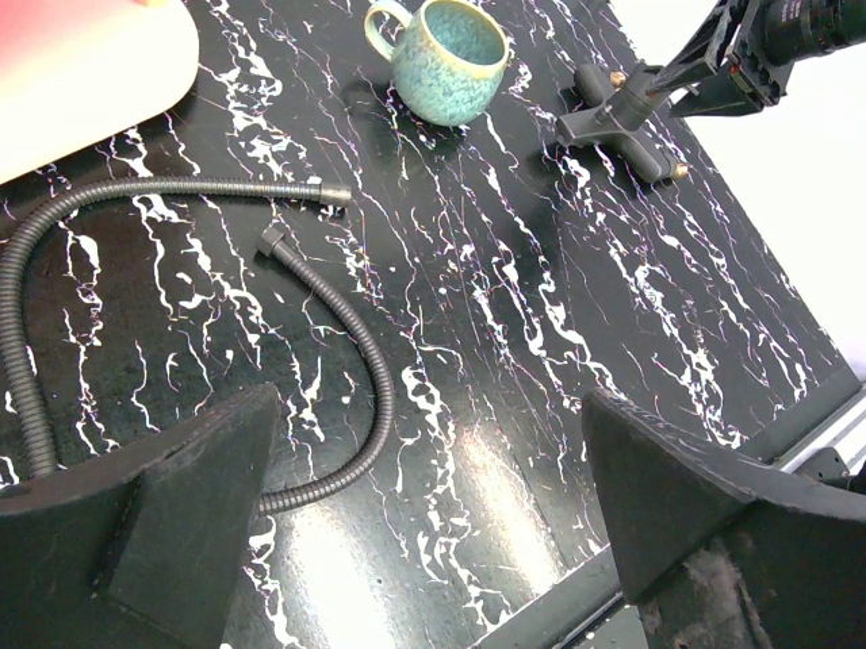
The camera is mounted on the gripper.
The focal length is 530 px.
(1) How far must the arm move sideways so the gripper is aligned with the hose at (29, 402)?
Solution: It's 245 mm left.
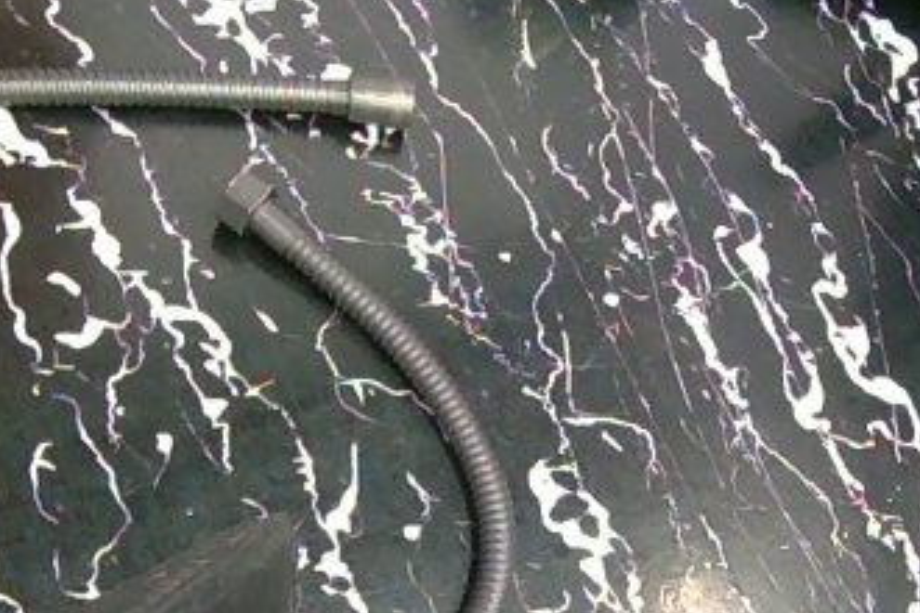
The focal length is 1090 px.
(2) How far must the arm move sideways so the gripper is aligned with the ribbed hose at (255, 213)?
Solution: It's 135 mm left.
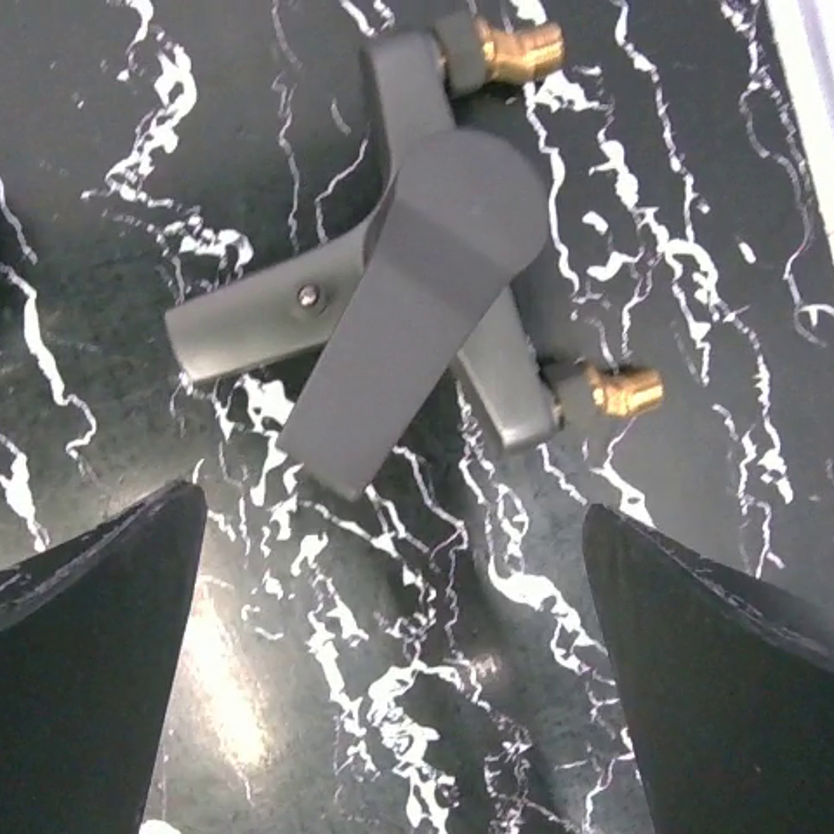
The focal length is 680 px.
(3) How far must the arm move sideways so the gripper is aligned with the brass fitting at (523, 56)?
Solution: It's 54 mm right.
